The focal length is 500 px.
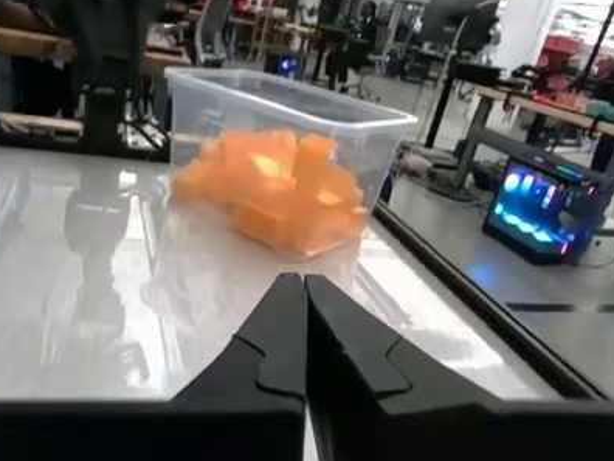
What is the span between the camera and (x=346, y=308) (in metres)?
0.091

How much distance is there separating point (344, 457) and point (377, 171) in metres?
0.527

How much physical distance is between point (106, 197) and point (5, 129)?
0.221m

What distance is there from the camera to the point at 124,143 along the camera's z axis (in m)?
0.650

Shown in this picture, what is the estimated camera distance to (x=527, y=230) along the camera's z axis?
3.400 meters

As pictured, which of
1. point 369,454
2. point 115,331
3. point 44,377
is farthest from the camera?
point 115,331

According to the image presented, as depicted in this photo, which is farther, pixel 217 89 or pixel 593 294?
pixel 593 294

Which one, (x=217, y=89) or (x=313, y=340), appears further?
(x=217, y=89)

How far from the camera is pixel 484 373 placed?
15.52 inches

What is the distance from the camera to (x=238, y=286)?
1.379 feet

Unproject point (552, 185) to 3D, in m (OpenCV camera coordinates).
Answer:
(1.492, -0.279, 3.272)

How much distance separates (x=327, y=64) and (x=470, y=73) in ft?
4.250

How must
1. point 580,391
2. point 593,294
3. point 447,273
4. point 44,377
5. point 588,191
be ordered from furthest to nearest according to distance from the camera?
point 588,191 > point 593,294 > point 447,273 > point 580,391 > point 44,377

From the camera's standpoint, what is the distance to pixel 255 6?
3976 mm

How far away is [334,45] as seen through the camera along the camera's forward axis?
4.216m

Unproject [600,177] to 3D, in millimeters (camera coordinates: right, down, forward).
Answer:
(1725, -316, 3187)

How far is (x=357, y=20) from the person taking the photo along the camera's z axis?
425.7 centimetres

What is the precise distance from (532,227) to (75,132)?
322.8 centimetres

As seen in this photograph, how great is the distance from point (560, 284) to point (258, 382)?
3.110 m

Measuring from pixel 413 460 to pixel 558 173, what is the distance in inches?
139.73

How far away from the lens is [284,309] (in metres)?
0.087

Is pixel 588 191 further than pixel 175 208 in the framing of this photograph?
Yes

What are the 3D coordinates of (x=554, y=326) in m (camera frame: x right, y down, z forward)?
(1.088, 0.426, 2.386)
